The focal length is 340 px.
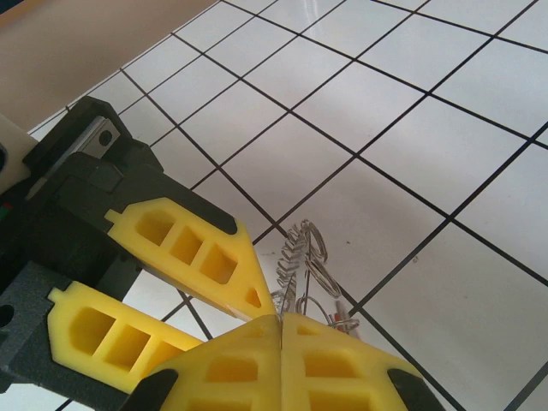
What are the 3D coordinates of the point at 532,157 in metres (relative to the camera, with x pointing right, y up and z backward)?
(0.207, 0.042, -0.269)

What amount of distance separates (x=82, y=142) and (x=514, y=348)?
0.26 meters

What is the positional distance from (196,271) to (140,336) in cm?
2.5

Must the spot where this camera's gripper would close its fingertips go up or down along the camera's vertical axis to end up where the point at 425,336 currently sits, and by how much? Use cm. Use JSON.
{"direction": "down", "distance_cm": 5.1}

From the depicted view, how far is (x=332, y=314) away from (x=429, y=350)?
6.7 centimetres

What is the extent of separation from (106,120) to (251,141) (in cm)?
24.4

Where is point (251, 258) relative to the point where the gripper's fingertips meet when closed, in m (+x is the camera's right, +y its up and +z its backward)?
(-0.009, 0.018, -0.019)

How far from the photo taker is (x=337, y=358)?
71 mm

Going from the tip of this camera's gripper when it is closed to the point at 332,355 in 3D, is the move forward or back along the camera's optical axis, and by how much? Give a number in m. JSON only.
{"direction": "back", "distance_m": 0.022}

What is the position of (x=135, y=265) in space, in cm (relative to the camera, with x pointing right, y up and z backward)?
(-6.1, -2.5, -15.0)

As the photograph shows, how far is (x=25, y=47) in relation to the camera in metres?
0.51

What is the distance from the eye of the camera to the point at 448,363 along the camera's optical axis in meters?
0.21

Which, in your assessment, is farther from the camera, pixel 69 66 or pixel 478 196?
pixel 69 66

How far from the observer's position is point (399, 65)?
0.36 m

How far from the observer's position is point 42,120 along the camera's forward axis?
0.56 metres

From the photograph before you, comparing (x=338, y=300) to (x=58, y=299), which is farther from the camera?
(x=338, y=300)

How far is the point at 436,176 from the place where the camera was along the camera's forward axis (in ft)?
0.93

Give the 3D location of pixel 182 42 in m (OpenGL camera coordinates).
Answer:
(-0.140, 0.256, -0.516)

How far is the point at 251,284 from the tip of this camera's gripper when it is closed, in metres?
0.02

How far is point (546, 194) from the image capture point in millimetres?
250

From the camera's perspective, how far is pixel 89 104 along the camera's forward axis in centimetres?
12.7

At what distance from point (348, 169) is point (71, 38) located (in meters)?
0.50

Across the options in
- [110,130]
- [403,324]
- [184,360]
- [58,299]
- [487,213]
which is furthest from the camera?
[487,213]

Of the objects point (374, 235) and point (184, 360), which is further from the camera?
point (374, 235)

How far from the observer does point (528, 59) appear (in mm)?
319

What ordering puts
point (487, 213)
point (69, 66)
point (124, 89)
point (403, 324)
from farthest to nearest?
point (69, 66) → point (124, 89) → point (487, 213) → point (403, 324)

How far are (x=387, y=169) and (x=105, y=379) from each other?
0.27 meters
